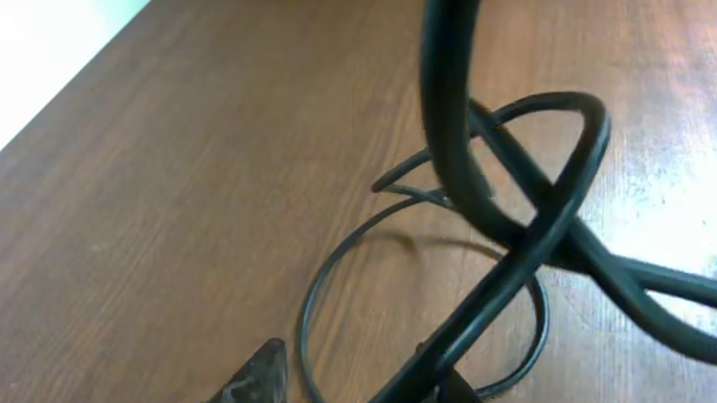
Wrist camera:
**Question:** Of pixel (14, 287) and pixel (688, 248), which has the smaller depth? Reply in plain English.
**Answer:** It looks like pixel (688, 248) is nearer.

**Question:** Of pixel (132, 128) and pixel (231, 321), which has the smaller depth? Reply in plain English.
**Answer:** It looks like pixel (231, 321) is nearer.

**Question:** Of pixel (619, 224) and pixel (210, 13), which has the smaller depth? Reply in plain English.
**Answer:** It looks like pixel (619, 224) is nearer.

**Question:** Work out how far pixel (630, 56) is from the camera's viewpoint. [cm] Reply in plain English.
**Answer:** 43.0 cm.

